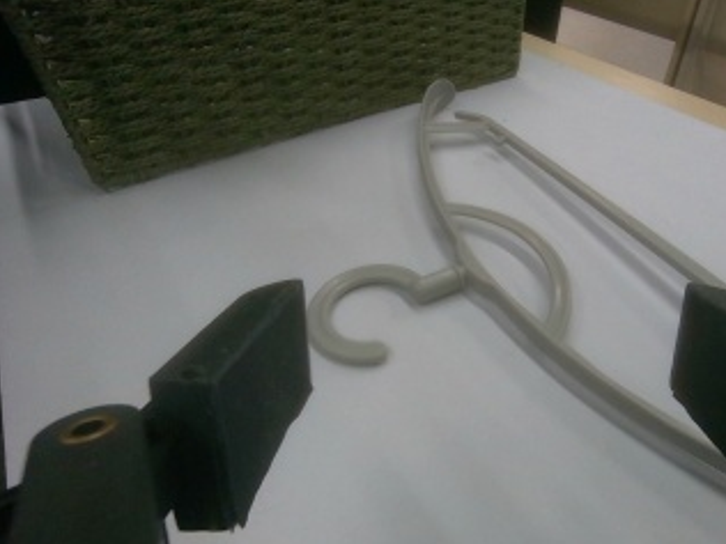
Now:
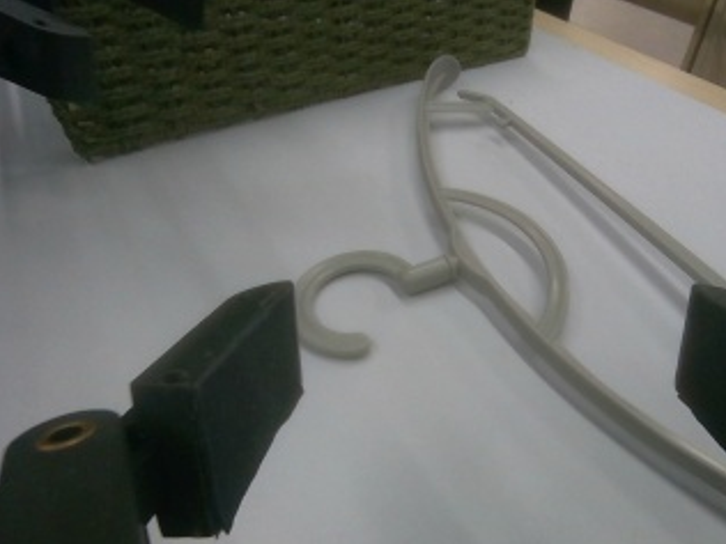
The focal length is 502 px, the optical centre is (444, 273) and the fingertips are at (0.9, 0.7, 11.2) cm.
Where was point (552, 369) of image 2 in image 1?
[561, 368]
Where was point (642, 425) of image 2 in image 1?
[648, 416]
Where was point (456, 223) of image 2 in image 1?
[460, 235]
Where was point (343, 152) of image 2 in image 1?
[349, 174]
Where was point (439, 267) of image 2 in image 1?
[448, 277]
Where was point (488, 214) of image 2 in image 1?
[491, 226]
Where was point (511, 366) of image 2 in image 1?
[521, 366]
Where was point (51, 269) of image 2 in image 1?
[77, 292]
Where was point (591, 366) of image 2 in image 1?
[598, 363]
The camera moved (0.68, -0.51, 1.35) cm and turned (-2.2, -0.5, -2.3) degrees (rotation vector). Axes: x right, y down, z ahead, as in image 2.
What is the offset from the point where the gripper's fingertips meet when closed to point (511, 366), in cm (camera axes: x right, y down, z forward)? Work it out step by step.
Same point in image 1: (521, 366)
Lens distortion: small
Corrected for the turn = (521, 366) rotated by (2.2, 0.5, 2.3) degrees = (522, 349)
Disparity in y = 349 − 366 = -17 px
Pixels from centre = 349 − 273 = 76 px
Depth = (focal length × move down − pixels from centre × move ahead) / disparity = (502 × (-0.51) − 76 × 1.35) / (-17) = (-256.02 − 102.6) / (-17) = -358.62 / (-17) = 21.1 cm
Right of the camera = (x − centre x) × depth / focal length = (511 − 444) × 21.1 / 502 = 2.8 cm
Down from the camera = (y − centre y) × depth / focal length = (366 − 273) × 21.1 / 502 = 3.9 cm
From the fingertips = (right, down, depth) − fingertips = (2.8, 3.9, 21.1) − (0.9, 0.7, 11.2) = (1.9, 3.2, 9.9) cm
Between the fingers? no
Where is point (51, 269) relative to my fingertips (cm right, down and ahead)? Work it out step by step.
Same point in image 1: (77, 292)
Lens distortion: small
Corrected for the turn = (77, 292) rotated by (2.2, 0.5, 2.3) degrees = (84, 258)
Disparity in x = 84 − 51 = 33 px
Pixels from centre = 84 − 444 = -360 px
Depth = (focal length × move right − pixels from centre × move ahead) / disparity = (502 × 0.68 − (-360) × 1.35) / 33 = (341.36 − (-486)) / 33 = 827.36 / 33 = 25.1 cm
Right of the camera ≈ -19.9 cm
Down from the camera ≈ -0.2 cm
From the fingertips = (right, down, depth) − fingertips = (-19.9, -0.2, 25.1) − (0.9, 0.7, 11.2) = (-20.8, -0.9, 13.9) cm
Between the fingers? no
